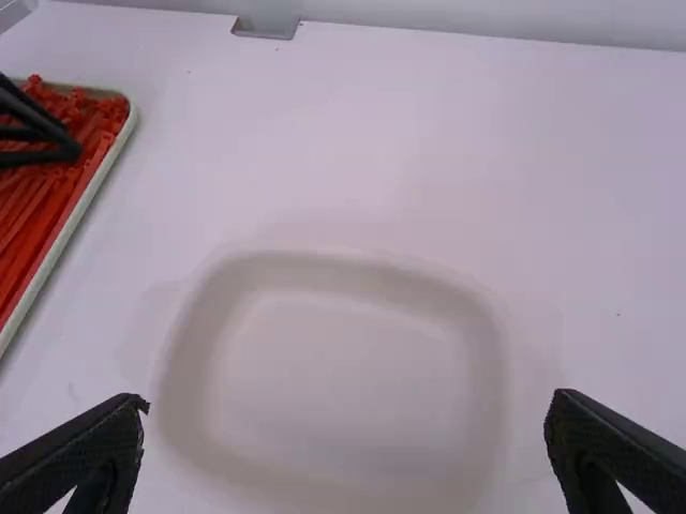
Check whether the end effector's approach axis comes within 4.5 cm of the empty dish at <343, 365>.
No

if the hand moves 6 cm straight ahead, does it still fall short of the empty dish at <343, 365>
Yes

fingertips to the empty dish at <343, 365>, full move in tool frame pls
Left: 0.2 cm, then down: 9.9 cm, then forward: 13.6 cm

